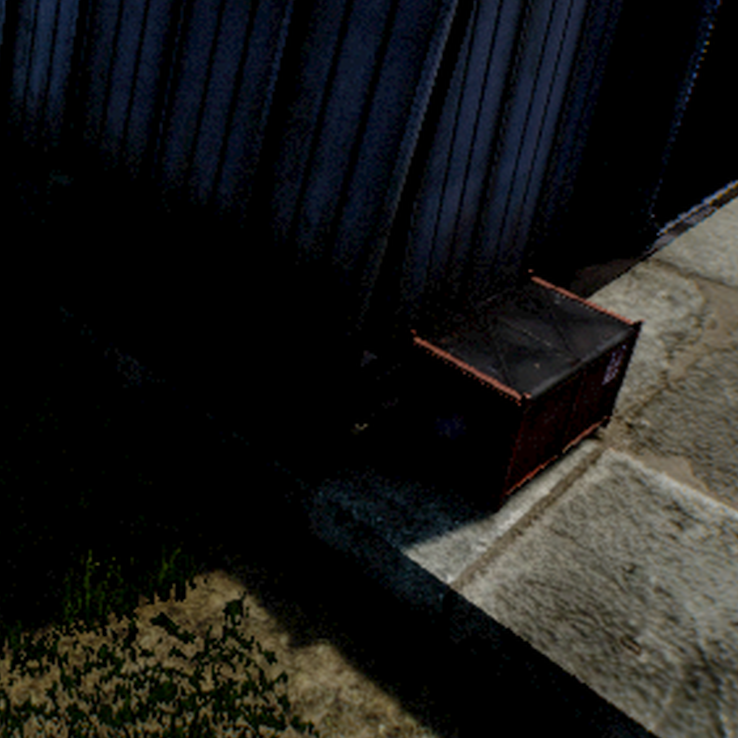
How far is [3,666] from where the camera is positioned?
6.36 metres

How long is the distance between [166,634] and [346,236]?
3.56 m

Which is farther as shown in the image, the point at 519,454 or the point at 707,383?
the point at 707,383

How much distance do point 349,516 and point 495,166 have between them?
367cm

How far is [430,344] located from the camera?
7555 mm

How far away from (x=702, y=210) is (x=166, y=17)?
373 inches

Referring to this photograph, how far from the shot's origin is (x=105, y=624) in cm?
676

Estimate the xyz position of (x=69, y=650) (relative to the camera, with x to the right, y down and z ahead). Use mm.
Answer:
(-2415, 2211, 6578)

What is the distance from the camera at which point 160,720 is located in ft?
20.2

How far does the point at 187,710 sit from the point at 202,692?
17 cm

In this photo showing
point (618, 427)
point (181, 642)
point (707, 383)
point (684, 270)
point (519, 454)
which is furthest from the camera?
point (684, 270)

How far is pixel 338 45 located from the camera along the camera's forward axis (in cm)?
658

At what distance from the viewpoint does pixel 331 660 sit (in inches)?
274

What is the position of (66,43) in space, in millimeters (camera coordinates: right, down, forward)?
(-3348, -3604, 8514)

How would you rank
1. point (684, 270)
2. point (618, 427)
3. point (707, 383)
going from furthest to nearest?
point (684, 270) > point (707, 383) > point (618, 427)

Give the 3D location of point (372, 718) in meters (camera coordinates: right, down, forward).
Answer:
(-0.05, 2.57, 6.64)

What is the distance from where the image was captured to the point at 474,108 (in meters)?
7.55

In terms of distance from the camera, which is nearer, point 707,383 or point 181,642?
point 181,642

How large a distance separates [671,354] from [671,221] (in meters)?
3.79

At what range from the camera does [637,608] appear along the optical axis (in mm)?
7067

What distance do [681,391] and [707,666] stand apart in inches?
142

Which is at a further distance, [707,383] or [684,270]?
[684,270]

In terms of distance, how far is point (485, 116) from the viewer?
7.76m
